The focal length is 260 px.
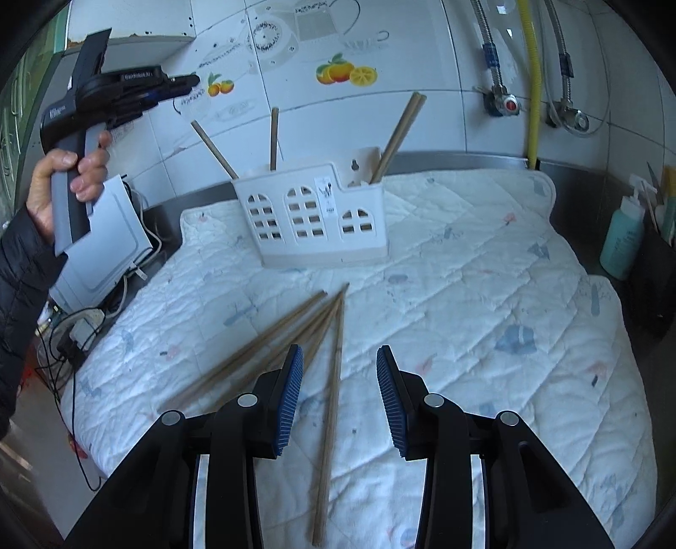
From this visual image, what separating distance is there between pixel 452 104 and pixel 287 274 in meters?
0.375

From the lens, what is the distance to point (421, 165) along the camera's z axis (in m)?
0.375

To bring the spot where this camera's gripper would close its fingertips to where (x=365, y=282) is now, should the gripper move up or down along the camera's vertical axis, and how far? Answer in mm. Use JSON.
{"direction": "up", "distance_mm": 43}

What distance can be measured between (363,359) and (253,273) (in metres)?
0.229

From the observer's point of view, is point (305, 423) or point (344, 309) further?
point (344, 309)

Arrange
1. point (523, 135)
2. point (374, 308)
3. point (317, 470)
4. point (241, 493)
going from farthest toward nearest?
point (523, 135) → point (374, 308) → point (317, 470) → point (241, 493)

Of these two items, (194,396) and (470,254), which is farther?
(470,254)

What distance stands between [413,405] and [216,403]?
0.683 ft

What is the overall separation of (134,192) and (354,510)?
85.6 centimetres

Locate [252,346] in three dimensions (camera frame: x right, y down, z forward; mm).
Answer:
(-89, 63, 262)

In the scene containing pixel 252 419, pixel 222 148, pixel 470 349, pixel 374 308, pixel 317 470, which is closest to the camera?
pixel 252 419

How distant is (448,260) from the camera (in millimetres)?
316

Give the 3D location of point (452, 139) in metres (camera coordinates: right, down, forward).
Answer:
(0.191, -0.243, 0.349)

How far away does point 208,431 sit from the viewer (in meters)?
0.066

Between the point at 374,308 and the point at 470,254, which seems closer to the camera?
the point at 374,308

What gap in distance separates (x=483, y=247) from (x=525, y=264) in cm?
6.7

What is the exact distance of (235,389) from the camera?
0.223 m

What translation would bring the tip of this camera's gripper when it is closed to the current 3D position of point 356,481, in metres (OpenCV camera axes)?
(0.012, 0.098, 0.015)

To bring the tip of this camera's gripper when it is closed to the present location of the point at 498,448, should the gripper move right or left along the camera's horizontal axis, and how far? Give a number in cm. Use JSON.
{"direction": "right", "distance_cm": 4.6}

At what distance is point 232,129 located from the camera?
16.36 inches

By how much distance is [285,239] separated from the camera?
34.5 cm

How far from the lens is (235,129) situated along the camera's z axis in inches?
16.38

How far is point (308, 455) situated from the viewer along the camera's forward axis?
16.5 centimetres

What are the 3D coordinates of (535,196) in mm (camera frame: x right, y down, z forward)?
(335, -154, 324)

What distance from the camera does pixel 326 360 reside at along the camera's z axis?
9.23 inches

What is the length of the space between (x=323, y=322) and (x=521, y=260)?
27.2 centimetres

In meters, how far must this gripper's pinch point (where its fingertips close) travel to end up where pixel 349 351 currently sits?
0.111
